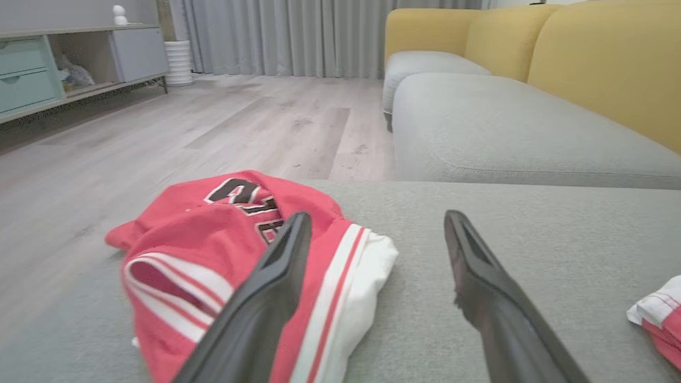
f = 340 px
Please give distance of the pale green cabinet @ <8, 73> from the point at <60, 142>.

approximately 0.36m

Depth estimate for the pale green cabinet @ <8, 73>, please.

approximately 1.63m

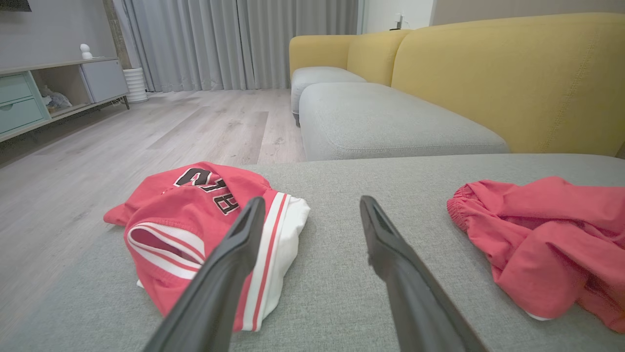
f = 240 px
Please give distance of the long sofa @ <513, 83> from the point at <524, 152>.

approximately 0.22m

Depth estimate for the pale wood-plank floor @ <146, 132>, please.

approximately 1.83m

